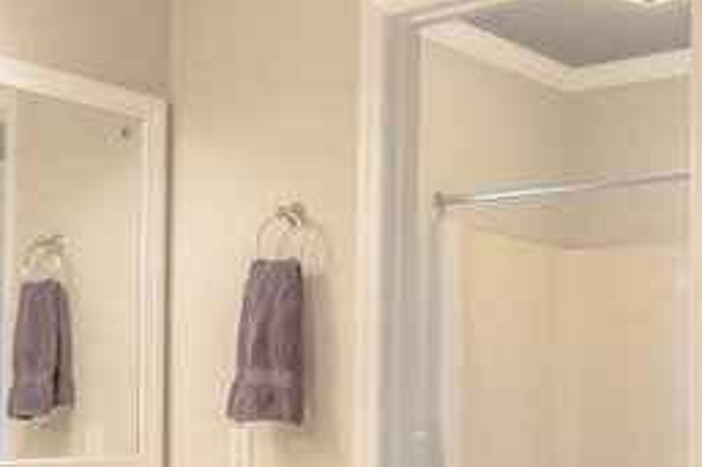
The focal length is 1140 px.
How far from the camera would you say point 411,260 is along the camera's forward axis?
2616mm

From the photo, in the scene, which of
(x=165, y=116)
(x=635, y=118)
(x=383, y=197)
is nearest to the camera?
(x=383, y=197)

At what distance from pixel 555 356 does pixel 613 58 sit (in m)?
1.12

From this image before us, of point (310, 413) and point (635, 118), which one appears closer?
point (310, 413)

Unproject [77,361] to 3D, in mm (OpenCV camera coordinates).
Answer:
(-649, 315, 2857)

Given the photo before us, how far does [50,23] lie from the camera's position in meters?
2.89

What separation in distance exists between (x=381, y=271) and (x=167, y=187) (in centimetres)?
76

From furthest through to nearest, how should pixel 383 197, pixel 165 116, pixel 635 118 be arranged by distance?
pixel 635 118, pixel 165 116, pixel 383 197

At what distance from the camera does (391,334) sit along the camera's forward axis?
2.58 m

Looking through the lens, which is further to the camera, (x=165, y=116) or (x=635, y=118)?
(x=635, y=118)

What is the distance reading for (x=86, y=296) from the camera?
9.47 ft

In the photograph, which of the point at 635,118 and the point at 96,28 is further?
the point at 635,118

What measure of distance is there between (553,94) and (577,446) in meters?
1.33

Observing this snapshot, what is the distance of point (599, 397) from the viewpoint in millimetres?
4142

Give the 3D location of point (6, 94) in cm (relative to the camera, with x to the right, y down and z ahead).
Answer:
(-77, -31, 279)

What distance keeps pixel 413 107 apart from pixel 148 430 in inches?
41.8

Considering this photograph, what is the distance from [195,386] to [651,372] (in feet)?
6.00

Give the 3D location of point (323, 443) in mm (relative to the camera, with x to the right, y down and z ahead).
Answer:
(-63, 488, 2649)

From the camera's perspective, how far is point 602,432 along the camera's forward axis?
4.11 metres

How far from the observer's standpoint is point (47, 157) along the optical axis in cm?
285

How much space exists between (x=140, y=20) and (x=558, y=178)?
6.05ft

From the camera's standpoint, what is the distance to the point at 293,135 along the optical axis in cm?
281

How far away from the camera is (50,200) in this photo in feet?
9.37
